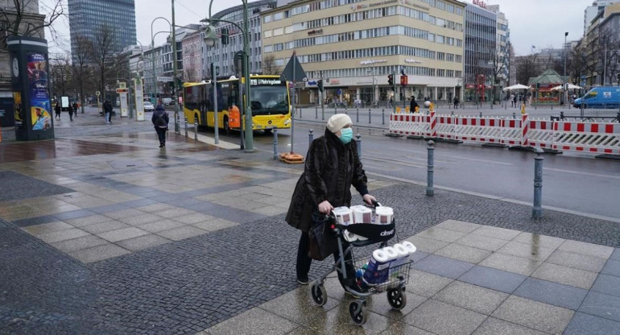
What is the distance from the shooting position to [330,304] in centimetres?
454

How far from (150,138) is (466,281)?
2132 centimetres

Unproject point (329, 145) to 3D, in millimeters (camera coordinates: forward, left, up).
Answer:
(4398, -171, 192)

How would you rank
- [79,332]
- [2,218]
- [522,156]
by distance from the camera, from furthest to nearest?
[522,156] → [2,218] → [79,332]

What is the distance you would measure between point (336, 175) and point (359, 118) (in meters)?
37.5

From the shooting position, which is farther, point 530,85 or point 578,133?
point 530,85

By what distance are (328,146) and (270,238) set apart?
2.60 m

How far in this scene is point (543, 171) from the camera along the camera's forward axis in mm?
12844

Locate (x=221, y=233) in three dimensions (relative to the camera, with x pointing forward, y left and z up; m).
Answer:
(6.95, 1.22, -0.90)

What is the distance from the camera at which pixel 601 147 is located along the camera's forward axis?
15781mm

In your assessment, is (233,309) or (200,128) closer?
(233,309)

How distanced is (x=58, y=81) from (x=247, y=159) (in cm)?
6576

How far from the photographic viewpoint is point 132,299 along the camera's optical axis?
469cm

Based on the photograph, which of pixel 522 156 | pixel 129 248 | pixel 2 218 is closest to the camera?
pixel 129 248

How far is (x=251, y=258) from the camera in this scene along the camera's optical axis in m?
5.85

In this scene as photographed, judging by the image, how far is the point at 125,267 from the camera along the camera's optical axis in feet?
18.2

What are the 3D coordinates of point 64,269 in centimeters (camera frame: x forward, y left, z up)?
(548, 265, -110)

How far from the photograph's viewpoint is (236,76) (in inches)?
1036

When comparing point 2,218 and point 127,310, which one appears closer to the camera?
point 127,310

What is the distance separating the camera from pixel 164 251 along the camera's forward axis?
6.13 m

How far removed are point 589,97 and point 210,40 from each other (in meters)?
39.0

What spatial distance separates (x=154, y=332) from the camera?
403cm

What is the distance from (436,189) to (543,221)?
9.43 feet
